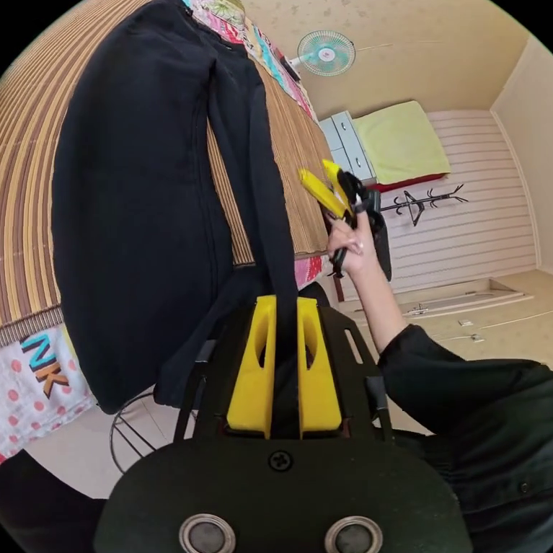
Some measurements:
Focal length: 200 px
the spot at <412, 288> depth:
3.29 metres
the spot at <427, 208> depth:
2.87 metres
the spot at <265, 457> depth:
0.04 metres
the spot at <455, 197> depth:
2.52 metres
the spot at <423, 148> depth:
2.38 metres
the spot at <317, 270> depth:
0.91 metres
